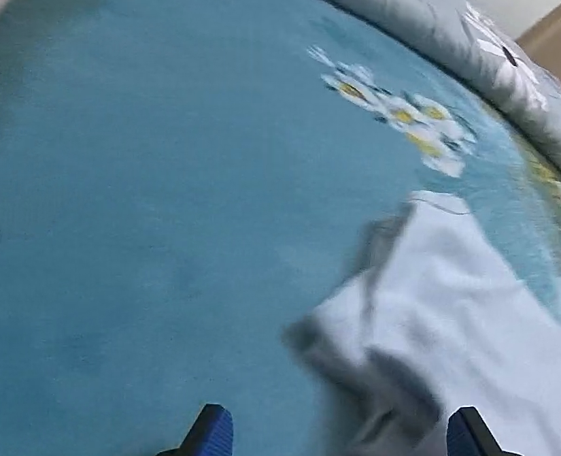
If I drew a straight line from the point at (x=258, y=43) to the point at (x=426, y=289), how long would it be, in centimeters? 24.4cm
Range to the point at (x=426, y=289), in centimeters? 20.9cm
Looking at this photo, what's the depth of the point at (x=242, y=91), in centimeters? 27.7cm
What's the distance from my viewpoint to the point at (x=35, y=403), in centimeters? 11.5cm
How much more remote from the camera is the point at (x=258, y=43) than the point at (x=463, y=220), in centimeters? 7.5cm
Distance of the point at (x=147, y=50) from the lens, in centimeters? 25.3cm
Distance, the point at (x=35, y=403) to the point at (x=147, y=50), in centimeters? 22.4cm
